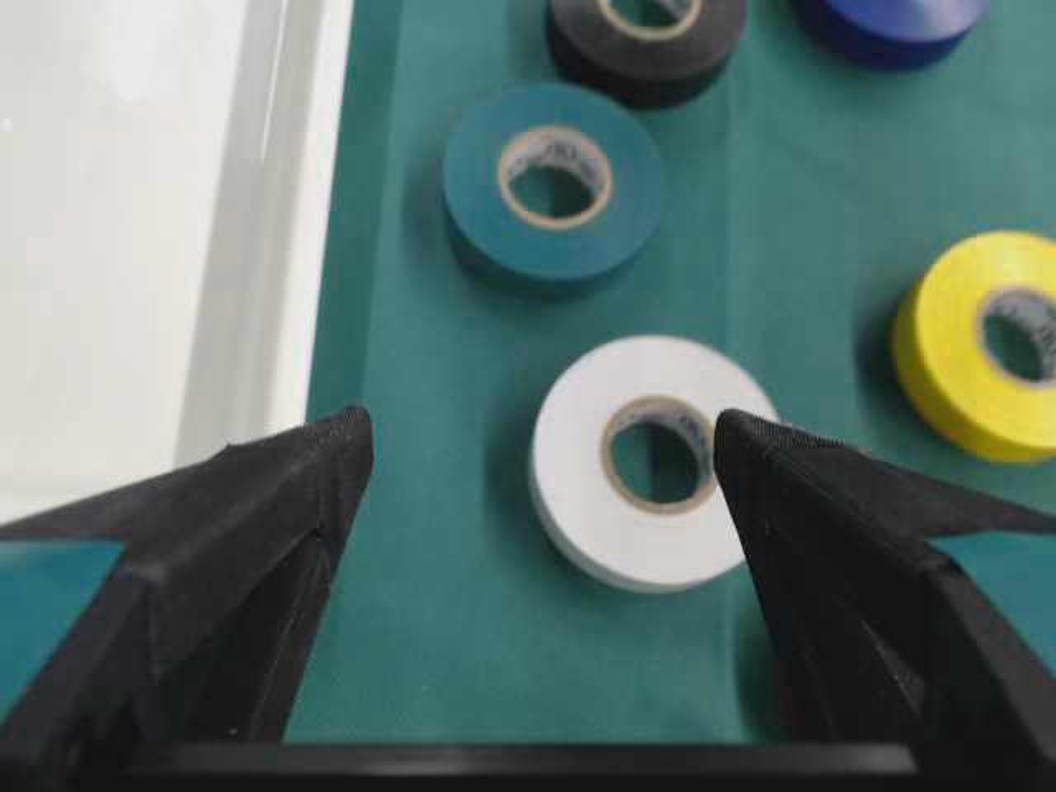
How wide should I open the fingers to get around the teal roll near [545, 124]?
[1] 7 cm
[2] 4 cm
1
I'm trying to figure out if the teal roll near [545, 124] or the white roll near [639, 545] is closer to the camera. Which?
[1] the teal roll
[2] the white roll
2
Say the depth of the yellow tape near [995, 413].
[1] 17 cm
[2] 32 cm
2
